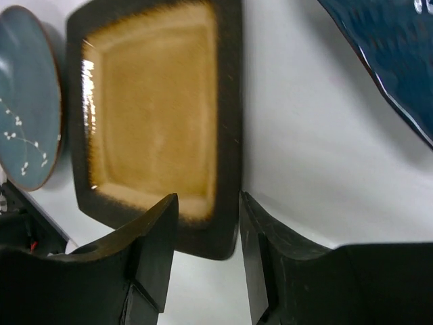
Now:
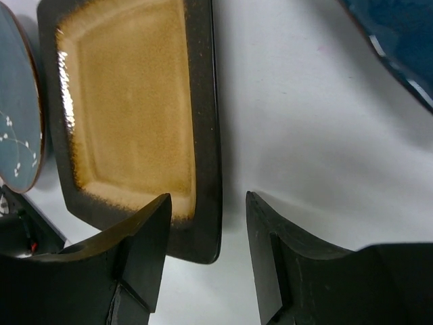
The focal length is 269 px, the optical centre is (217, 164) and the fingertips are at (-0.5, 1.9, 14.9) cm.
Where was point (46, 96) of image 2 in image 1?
[67, 100]
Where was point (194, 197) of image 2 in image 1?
[212, 201]
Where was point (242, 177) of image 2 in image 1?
[259, 187]
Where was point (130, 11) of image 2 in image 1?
[159, 32]
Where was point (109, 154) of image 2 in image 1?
[126, 158]
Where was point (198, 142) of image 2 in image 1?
[221, 152]
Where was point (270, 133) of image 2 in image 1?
[285, 150]
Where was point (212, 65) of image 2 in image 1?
[239, 86]
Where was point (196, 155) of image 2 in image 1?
[218, 163]
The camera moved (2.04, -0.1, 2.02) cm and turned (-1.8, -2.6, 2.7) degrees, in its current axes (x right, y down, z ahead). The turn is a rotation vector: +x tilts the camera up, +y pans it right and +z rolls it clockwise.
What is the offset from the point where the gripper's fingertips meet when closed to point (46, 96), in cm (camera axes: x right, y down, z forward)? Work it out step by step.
In image 1: (67, 100)
Lens distortion: small
With the camera's turn undone = (67, 100) rotated by (1.8, 2.6, -2.7) degrees = (79, 99)
Disparity in x = 79 - 46 = 33 px
Pixels from centre = 79 - 217 = -138 px
Depth = (focal length · move right - pixels from centre · move ahead) / disparity = (269 · 2.04 - (-138) · 2.02) / 33 = (548.76 - (-278.76)) / 33 = 827.52 / 33 = 25.1 cm
Right of the camera ≈ -16.3 cm
Down from the camera ≈ -6.4 cm
From the fingertips = (right, down, depth) - fingertips = (-16.3, -6.4, 25.1) - (-0.5, 1.9, 14.9) = (-15.8, -8.3, 10.2) cm
Between the fingers? no
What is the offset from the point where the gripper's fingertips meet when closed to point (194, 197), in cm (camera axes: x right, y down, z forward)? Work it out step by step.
In image 1: (212, 201)
Lens distortion: small
With the camera's turn undone = (212, 201) rotated by (1.8, 2.6, -2.7) degrees = (226, 192)
Disparity in x = 226 - 194 = 32 px
Pixels from centre = 226 - 217 = 9 px
Depth = (focal length · move right - pixels from centre · move ahead) / disparity = (269 · 2.04 - 9 · 2.02) / 32 = (548.76 - 18.18) / 32 = 530.58 / 32 = 16.6 cm
Right of the camera = (x - centre x) · depth / focal length = (194 - 217) · 16.6 / 269 = -1.4 cm
Down from the camera = (y - centre y) · depth / focal length = (197 - 164) · 16.6 / 269 = 2.0 cm
From the fingertips = (right, down, depth) - fingertips = (-1.4, 2.0, 16.6) - (-0.5, 1.9, 14.9) = (-0.9, 0.1, 1.7) cm
Between the fingers? maybe
